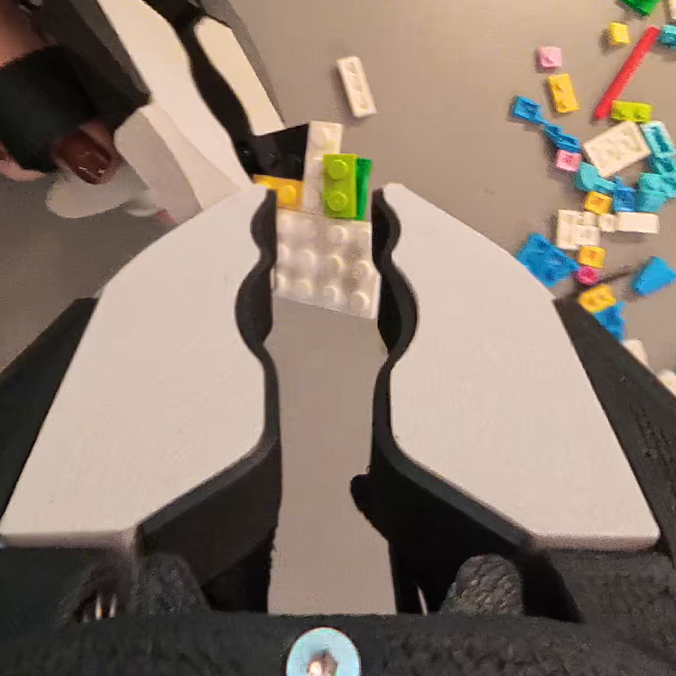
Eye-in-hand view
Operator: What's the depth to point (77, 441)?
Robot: Roughly 7.4 centimetres.
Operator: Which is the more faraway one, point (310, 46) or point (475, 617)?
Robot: Point (310, 46), it's more distant.
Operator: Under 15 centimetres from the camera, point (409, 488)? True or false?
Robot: True.
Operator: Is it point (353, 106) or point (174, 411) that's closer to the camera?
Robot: Point (174, 411) sits closer.
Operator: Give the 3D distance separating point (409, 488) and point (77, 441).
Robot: I'd say 3.8 centimetres.
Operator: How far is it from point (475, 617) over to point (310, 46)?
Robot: About 23.8 centimetres apart.
